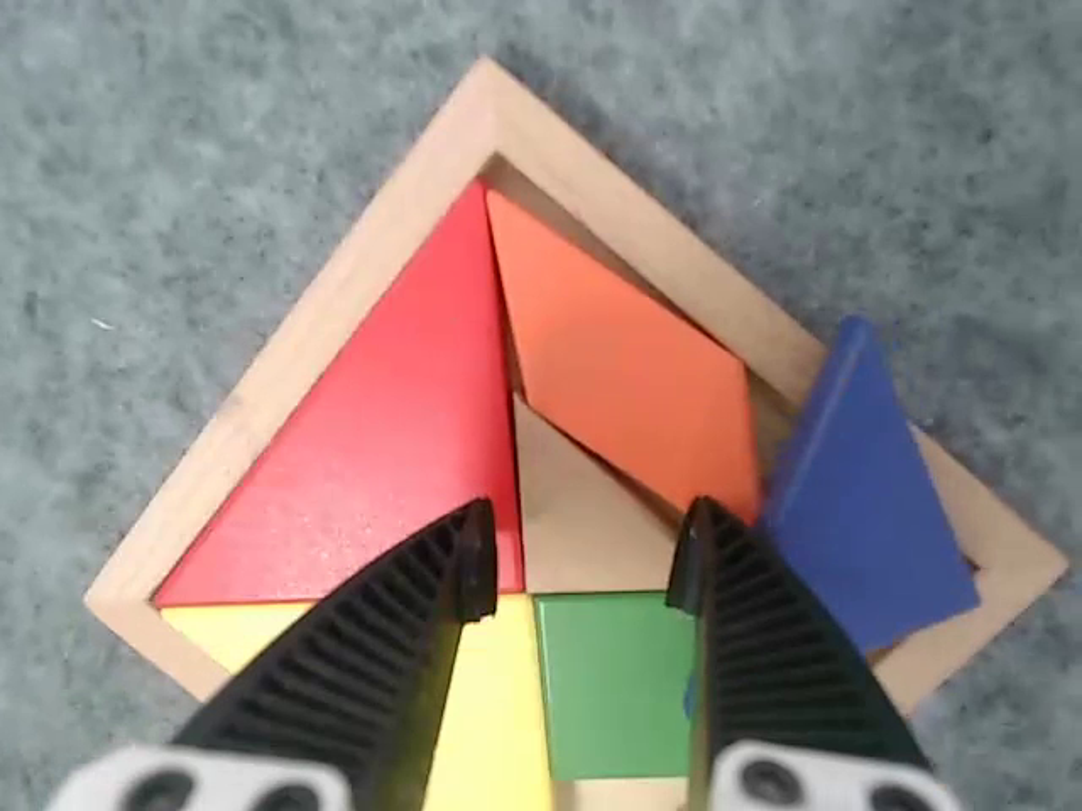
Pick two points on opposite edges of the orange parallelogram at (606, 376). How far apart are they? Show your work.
Actual size ≈ 2.8 cm
Edges: (566, 434), (660, 302)
Size in the image = √((660 - 566)² + (434 - 302)²) = 162 px
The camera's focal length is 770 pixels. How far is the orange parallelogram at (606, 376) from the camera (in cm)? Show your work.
Distance = focal length · actual size / size in the image = 770 · 2.8 / 162 = 13.3 cm
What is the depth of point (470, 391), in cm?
13.7
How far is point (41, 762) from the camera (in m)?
0.18
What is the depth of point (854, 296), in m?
0.13
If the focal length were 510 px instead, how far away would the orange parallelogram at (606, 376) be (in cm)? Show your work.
Distance = focal length · actual size / size in the image = 510 · 2.8 / 162 = 8.8 cm
